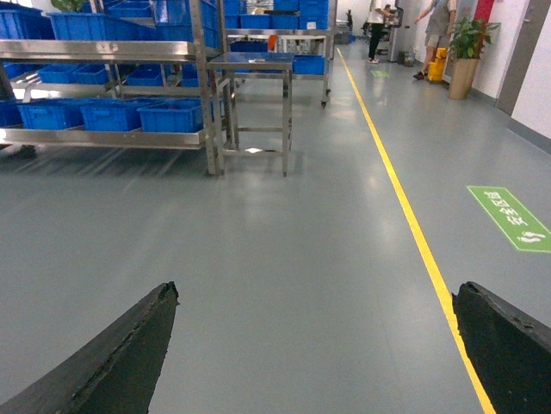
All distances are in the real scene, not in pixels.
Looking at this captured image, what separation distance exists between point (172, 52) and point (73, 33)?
0.62 meters

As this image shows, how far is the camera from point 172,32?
7.847 ft

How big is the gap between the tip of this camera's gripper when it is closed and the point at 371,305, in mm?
1431

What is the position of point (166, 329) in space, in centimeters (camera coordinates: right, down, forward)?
(-3.0, 3.1, 9.3)

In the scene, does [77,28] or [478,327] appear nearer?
[478,327]

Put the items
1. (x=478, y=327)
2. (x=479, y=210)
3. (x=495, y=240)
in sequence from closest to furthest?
(x=478, y=327) < (x=495, y=240) < (x=479, y=210)

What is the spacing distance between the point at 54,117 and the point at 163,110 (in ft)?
2.62

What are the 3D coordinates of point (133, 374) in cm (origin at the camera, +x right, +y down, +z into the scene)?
(-3.3, 3.6, 7.7)

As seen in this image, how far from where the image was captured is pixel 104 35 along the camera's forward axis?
2.04m

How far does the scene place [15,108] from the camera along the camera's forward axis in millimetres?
2468

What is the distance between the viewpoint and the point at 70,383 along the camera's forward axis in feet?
0.21

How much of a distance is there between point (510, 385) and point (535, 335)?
1.3 cm

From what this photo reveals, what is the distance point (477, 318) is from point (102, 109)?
2.62m

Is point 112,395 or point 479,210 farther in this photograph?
point 479,210

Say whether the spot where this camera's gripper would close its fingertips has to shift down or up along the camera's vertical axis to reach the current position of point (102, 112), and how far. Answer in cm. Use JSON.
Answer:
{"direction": "up", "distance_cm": 70.0}

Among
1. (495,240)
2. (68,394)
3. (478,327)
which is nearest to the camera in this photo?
(68,394)

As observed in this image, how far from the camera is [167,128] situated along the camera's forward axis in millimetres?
2277

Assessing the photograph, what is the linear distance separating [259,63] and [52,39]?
1345 millimetres

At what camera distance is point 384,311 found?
1.41 metres

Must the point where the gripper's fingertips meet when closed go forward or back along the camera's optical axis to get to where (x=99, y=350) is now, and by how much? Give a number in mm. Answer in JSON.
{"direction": "back", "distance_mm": 30}

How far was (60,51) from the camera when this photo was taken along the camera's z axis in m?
2.05

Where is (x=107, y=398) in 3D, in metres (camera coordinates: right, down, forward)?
(-0.034, 0.036, 0.068)

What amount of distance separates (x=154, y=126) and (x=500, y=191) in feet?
7.82

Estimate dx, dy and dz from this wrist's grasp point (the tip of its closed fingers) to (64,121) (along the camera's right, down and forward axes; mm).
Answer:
(-1492, -663, 2269)

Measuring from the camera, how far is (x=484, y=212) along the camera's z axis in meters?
2.10

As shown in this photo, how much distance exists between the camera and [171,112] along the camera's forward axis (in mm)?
2228

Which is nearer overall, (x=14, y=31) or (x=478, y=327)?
(x=478, y=327)
